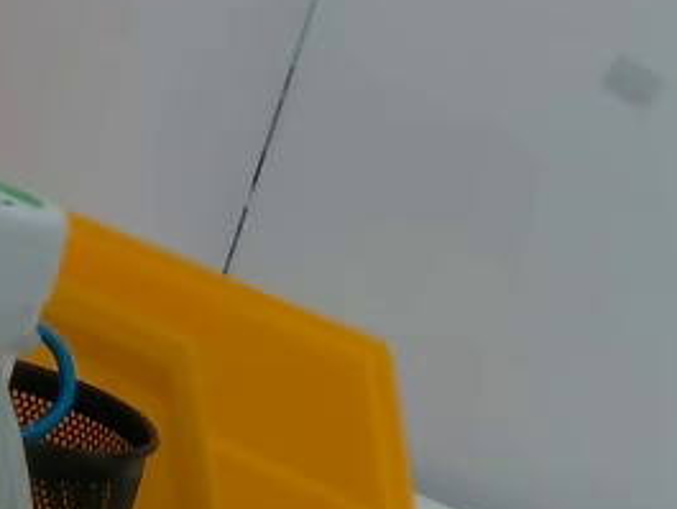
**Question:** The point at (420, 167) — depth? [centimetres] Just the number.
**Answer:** 92.8

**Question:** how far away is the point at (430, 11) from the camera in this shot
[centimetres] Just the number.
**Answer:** 92.7

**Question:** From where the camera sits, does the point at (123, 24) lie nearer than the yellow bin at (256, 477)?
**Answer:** Nope.

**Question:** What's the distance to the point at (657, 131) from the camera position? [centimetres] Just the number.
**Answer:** 88.1

